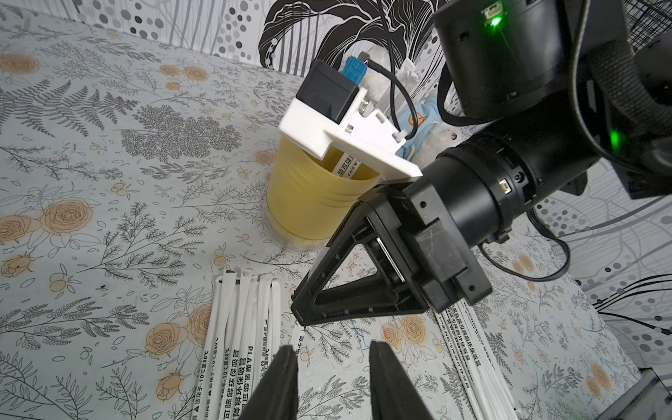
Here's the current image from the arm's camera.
Which is further off, point x=514, y=307 or the storage container near x=311, y=201?
Of point x=514, y=307 and the storage container near x=311, y=201, the one farther from the camera is point x=514, y=307.
How far apart are point x=358, y=365 and the storage container near x=311, y=201 in real space, point to point?
The estimated distance from the storage container near x=311, y=201 to point x=358, y=365 is 19.2 centimetres.
Compute the depth of point x=179, y=252 in camera coordinates.
Seen from the camera, point x=179, y=252 lies at a depth of 29.7 centimetres.
